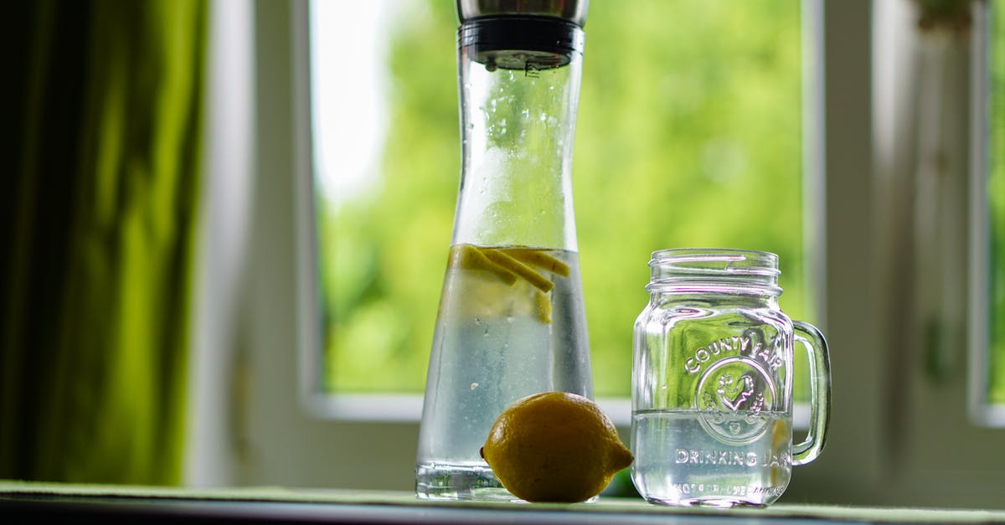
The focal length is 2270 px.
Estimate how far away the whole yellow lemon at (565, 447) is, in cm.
114.2
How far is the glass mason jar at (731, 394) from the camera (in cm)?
117.2
